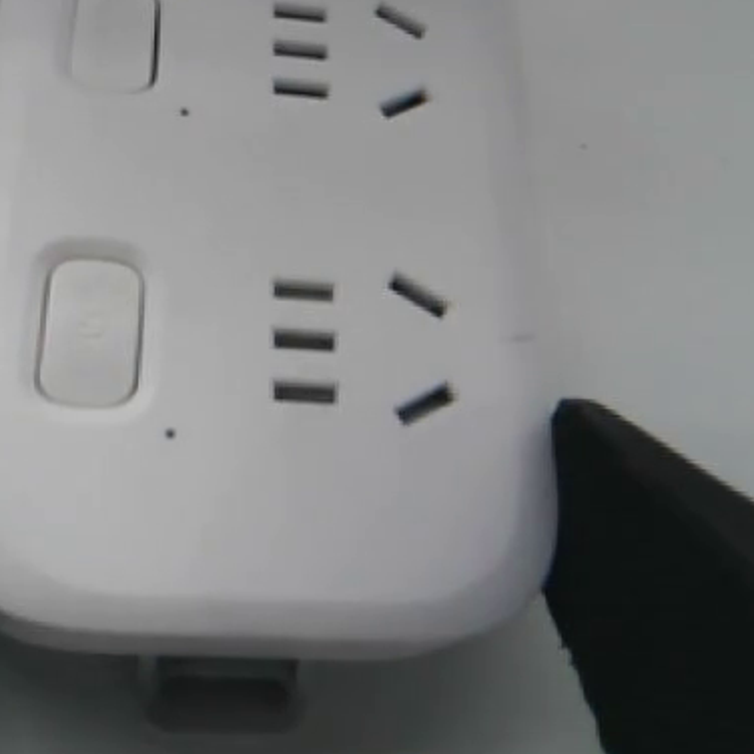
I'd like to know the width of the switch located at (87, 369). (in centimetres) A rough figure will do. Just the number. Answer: 1
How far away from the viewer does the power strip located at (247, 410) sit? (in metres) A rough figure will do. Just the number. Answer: 0.10
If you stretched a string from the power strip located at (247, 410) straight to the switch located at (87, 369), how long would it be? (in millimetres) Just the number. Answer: 17
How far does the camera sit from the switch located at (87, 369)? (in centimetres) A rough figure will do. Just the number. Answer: 10
